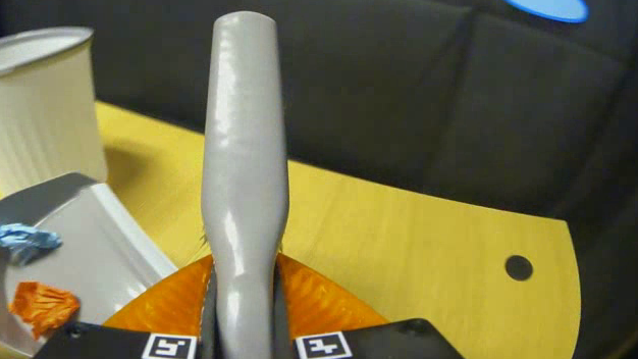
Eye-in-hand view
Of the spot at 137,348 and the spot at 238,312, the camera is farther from the spot at 238,312.
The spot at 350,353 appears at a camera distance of 7.1 cm.
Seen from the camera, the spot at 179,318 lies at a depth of 8.5 cm.
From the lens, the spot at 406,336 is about 7.7 cm away.
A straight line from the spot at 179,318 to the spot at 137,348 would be 2.2 cm long.
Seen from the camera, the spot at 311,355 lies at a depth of 7.1 cm.
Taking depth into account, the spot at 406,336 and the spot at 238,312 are 5.1 cm apart.
